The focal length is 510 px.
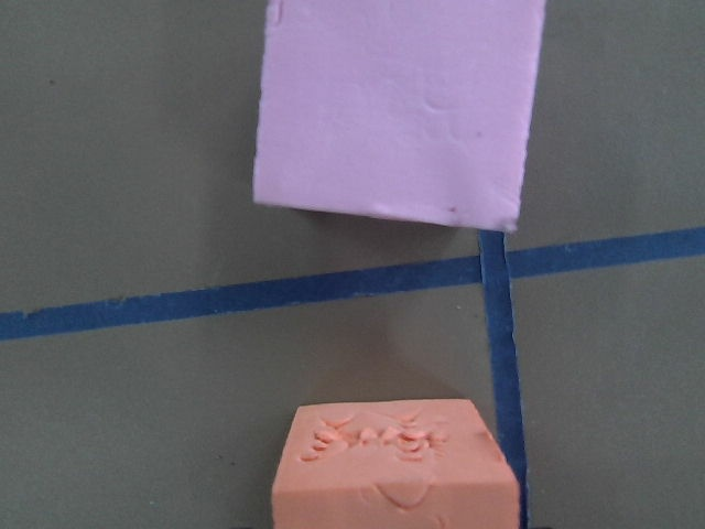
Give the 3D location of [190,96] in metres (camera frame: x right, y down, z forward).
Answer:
(-0.055, -0.058, 0.172)

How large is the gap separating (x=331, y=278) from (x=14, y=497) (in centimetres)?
14.0

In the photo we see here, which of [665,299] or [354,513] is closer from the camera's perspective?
[354,513]

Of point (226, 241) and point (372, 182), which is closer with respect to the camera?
point (372, 182)

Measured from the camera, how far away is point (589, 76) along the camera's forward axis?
0.173 metres

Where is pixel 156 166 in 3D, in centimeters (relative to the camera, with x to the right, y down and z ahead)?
(-6.7, -3.4, 17.4)

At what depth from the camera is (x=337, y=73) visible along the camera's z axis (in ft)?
0.380

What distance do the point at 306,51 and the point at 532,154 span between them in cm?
9.5

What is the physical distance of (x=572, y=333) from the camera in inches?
7.15

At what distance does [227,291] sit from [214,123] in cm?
5.7

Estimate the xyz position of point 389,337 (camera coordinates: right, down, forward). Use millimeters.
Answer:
(13, 25, 181)

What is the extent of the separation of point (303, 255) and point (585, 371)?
10.9 cm

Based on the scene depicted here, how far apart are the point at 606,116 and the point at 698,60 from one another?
0.037 m

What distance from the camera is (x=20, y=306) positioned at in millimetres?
178

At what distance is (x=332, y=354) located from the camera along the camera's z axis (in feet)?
0.594

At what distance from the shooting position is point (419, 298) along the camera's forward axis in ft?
0.589

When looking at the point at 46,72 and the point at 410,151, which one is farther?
the point at 46,72

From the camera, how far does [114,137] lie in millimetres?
173

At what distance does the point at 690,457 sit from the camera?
0.186 metres

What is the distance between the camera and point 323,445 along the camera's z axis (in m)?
0.144
